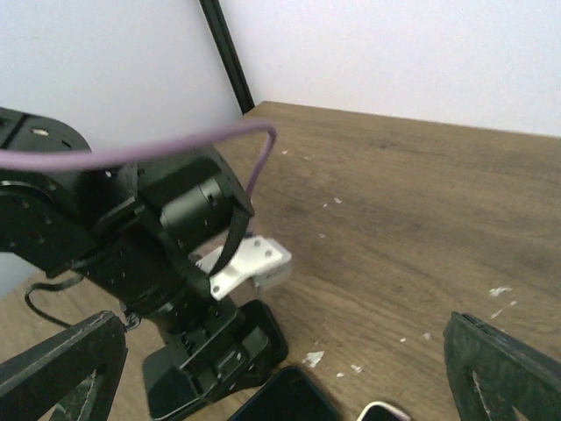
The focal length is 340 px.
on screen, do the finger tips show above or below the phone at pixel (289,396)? above
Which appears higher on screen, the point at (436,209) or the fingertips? the point at (436,209)
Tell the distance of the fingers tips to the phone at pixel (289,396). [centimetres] 26.0cm
